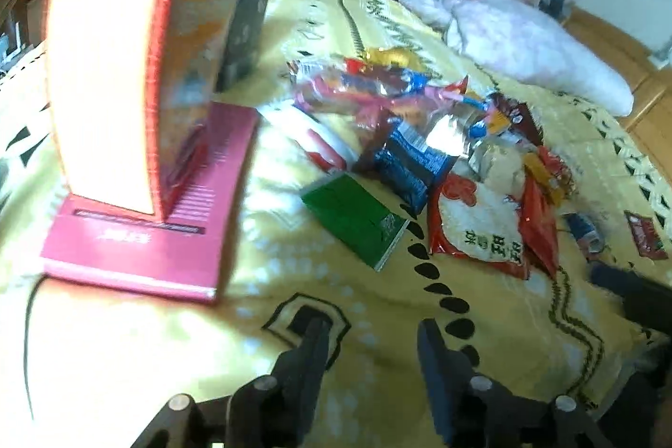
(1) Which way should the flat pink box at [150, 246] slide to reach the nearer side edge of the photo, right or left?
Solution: left
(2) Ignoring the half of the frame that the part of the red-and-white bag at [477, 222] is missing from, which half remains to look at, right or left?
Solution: right
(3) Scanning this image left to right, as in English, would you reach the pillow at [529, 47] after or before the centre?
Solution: after
